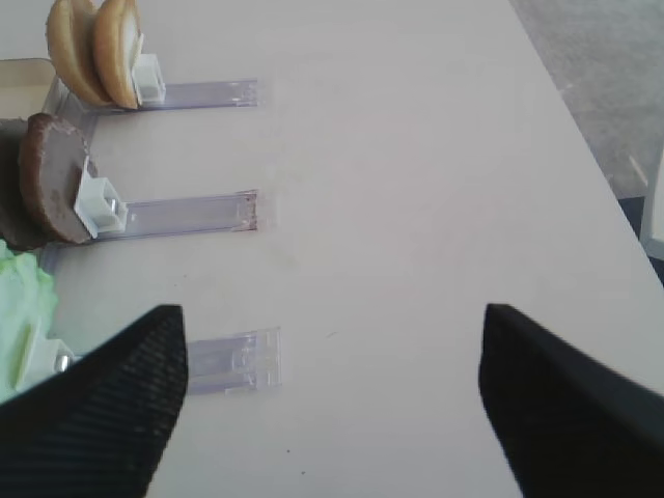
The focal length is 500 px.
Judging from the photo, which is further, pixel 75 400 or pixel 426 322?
pixel 426 322

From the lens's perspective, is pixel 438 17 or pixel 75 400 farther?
pixel 438 17

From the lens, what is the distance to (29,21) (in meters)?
0.573

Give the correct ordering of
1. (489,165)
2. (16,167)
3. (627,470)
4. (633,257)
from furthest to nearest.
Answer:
1. (489,165)
2. (633,257)
3. (16,167)
4. (627,470)

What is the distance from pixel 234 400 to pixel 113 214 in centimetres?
16.8

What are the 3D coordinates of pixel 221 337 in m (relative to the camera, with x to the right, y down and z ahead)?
(-0.077, 0.071, 0.343)

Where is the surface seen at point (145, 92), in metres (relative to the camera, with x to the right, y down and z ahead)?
(-0.175, -0.130, 0.473)

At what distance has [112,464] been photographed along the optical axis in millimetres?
85

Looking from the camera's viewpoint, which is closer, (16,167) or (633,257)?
(16,167)

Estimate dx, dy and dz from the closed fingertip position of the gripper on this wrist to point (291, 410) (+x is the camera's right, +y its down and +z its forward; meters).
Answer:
(-0.027, 0.085, 0.192)

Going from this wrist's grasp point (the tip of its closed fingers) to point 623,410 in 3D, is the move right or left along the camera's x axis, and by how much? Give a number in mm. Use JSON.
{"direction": "right", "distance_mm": 42}

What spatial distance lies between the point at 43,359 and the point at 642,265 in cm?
40.8

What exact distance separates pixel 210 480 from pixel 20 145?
9.28 inches

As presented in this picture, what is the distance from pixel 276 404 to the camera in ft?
1.037

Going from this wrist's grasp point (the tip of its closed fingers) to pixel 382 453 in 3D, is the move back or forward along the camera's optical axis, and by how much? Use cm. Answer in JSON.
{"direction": "forward", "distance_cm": 17.7}

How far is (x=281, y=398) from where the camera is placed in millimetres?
318

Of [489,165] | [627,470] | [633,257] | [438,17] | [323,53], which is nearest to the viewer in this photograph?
[627,470]

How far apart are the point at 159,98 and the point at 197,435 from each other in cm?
31.6

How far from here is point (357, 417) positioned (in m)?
0.312

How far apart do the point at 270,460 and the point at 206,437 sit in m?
0.041

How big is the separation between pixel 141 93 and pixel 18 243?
7.53 inches

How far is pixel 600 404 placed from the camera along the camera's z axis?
0.075m

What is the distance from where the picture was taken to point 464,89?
50.4 centimetres

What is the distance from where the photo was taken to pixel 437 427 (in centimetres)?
30.9

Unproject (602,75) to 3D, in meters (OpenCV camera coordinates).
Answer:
(0.967, -0.570, 1.849)

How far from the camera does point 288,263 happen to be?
1.245 feet

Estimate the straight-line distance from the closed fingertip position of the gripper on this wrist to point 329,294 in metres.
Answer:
0.242
